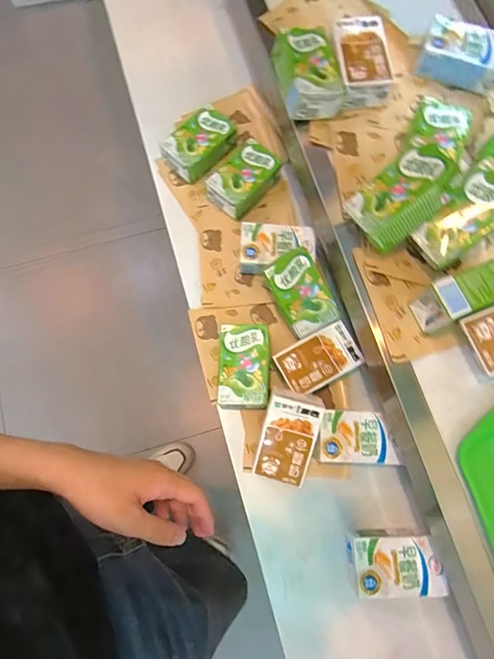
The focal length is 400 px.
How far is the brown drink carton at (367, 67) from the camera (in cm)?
53.6
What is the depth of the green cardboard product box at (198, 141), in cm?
64.1
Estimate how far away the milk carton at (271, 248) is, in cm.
59.2
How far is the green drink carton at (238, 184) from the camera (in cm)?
62.7
